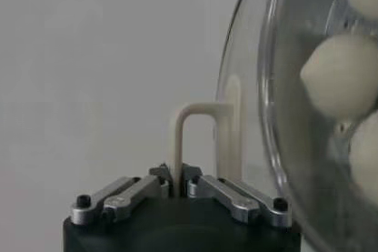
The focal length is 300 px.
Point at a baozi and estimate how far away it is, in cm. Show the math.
Position in the image: (342, 74)
Endpoints: (319, 111), (370, 40)
Span in pixels = sqrt((370 - 319)^2 + (111 - 40)^2) = 87 px
Real span ≈ 7.2 cm
Depth = focal length * real span / span in pixels = 300 * 7.2 / 87 = 24.8 cm
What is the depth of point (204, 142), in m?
0.512
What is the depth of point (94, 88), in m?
0.515
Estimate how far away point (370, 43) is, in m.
0.236
